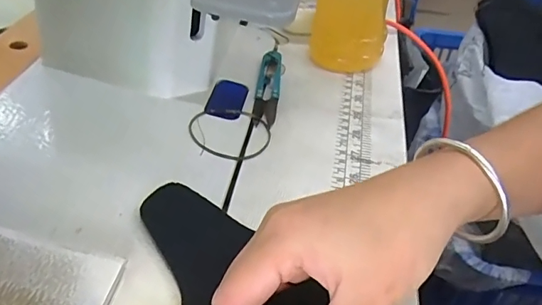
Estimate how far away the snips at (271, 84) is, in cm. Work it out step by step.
Opposite edges: (280, 53), (269, 128)
Actual span ≈ 6.5 cm
Span in the image = √((280 - 269)² + (128 - 53)²) = 76 px
Focal length ≈ 470 px
Distance from the camera = focal length × actual span / span in the image = 470 × 6.5 / 76 = 40.2 cm
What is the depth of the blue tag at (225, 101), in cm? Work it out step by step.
Opposite edges: (233, 81), (220, 117)
Actual span ≈ 3.2 cm
Span in the image = √((233 - 220)² + (117 - 81)²) = 38 px
Distance from the camera = focal length × actual span / span in the image = 470 × 3.2 / 38 = 39.6 cm
